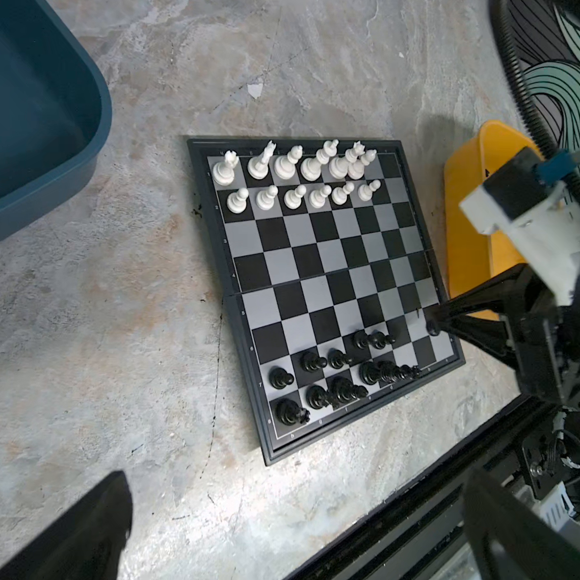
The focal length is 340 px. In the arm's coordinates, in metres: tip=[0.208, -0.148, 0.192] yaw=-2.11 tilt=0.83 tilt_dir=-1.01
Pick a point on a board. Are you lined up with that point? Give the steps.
Board: pixel (332, 271)
Spot straight below the gripper: (181, 420)
Gap right in the image ≈ 0.123 m
Gap up in the image ≈ 0.118 m
Image right, in the arm's axes = (cos(yaw), sin(yaw)) = (cos(-2.11), sin(-2.11)) = (-0.513, -0.858)
Image up, in the arm's axes = (-sin(yaw), cos(yaw)) = (0.858, -0.513)
Move = gap right * image right + gap up * image up = 0.123 * (-0.513, -0.858) + 0.118 * (0.858, -0.513) = (0.038, -0.166) m
Goal = tip + move = (0.208, -0.148) + (0.038, -0.166) = (0.246, -0.314) m
Distance to move = sqrt(0.038^2 + (-0.166)^2) = 0.170 m
Lined up (within 0.02 m)? 0.170 >= 0.02, so no
